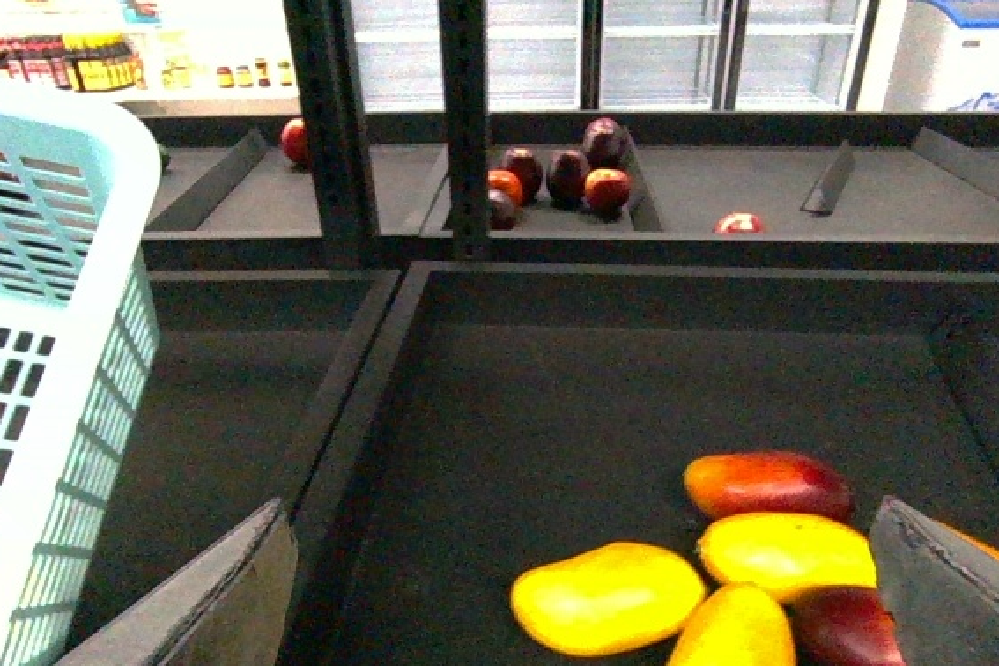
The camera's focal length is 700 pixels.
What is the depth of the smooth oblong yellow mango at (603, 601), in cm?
48.5
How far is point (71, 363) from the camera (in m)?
0.260
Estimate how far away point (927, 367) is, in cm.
77.9
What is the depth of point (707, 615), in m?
0.448
